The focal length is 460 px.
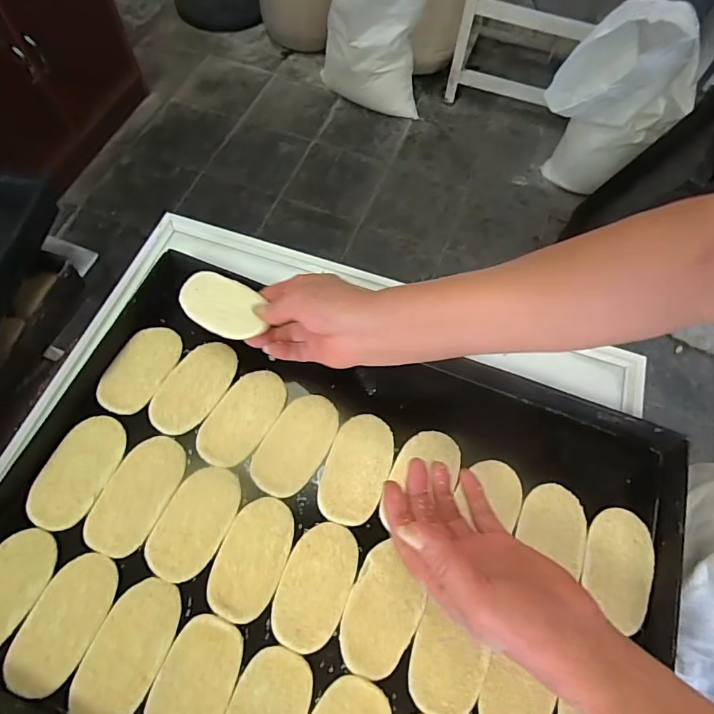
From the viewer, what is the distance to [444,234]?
1.590m

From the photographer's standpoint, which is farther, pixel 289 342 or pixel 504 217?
pixel 504 217

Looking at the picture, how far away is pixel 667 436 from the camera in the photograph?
0.445 meters

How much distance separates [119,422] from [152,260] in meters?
0.205

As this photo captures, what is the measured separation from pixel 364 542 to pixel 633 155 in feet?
5.078

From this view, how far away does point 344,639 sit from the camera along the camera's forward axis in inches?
15.33

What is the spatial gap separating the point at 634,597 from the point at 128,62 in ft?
6.572

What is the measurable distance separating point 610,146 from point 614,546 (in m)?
1.420

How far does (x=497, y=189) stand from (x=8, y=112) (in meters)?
1.548

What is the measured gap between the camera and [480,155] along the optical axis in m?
1.739

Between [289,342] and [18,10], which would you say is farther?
[18,10]

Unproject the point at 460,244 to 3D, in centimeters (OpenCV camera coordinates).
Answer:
(35.0, -38.2, 156.4)

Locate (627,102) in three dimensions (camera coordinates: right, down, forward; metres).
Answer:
(0.765, -0.719, 1.309)

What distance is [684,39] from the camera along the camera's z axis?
1.173 meters

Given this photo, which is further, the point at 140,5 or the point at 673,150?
the point at 140,5

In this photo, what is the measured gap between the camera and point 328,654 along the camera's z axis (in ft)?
1.286

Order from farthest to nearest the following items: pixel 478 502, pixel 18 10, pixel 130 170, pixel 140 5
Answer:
pixel 140 5 → pixel 130 170 → pixel 18 10 → pixel 478 502

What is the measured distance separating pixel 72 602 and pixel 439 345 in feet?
1.249

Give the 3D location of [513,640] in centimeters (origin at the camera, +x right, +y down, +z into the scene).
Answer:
(9.3, 16.8, 27.5)

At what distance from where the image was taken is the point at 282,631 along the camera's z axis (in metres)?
0.393

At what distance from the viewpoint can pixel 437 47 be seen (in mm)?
1756

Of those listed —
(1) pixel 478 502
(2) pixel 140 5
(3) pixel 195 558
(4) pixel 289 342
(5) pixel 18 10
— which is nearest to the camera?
(1) pixel 478 502

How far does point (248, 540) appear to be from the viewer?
0.424m
